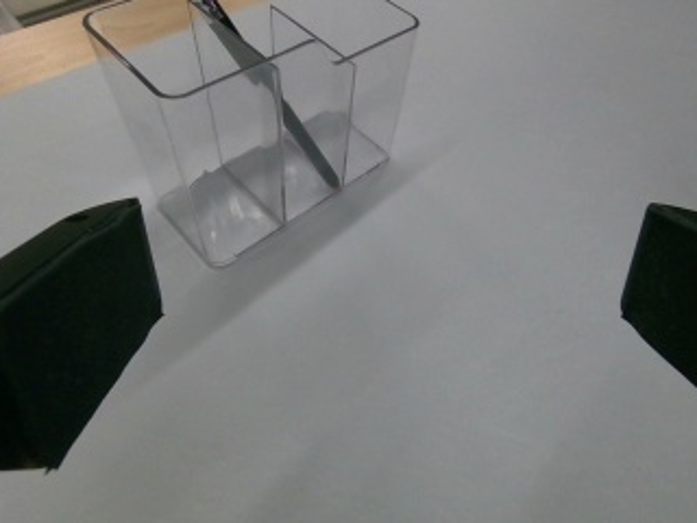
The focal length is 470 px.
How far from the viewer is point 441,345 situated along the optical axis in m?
0.221

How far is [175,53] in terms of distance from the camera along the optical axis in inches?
8.04

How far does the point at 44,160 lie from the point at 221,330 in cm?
15.0

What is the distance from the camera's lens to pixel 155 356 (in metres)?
0.208

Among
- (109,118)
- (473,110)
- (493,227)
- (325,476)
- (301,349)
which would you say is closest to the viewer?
(325,476)

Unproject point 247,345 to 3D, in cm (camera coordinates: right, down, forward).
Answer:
(-4.5, 3.8, 21.4)

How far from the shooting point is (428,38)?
1.197ft

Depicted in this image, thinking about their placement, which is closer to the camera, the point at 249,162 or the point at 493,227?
the point at 249,162

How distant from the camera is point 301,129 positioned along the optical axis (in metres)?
0.205

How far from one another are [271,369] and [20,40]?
0.333m

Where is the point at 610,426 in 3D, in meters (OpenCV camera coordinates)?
(0.116, 0.073, 0.204)

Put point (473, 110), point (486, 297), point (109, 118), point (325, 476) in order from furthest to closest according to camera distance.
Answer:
point (473, 110), point (109, 118), point (486, 297), point (325, 476)

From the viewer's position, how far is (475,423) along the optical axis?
7.92 inches

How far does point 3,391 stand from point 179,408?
5.87 inches

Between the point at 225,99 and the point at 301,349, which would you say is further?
the point at 301,349

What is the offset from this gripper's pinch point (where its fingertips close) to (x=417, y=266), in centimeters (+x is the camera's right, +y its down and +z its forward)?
(2.7, 0.7, 13.7)

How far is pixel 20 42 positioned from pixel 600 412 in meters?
0.449

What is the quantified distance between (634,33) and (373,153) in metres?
0.296

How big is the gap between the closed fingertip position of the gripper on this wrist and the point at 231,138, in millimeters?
98

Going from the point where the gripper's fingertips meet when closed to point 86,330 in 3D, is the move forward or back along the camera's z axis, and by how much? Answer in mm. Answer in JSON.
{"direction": "back", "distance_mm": 37}

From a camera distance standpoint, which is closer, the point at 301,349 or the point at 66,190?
the point at 301,349

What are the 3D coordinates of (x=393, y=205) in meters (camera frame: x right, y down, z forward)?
(0.026, -0.031, 0.267)

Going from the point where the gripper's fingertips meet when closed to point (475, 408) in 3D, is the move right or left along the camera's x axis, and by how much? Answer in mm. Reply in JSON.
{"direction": "right", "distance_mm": 48}

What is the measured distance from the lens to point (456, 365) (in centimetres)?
21.5

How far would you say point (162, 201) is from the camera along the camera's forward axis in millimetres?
236

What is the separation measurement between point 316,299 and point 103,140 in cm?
16.3

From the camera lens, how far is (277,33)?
22.9 centimetres
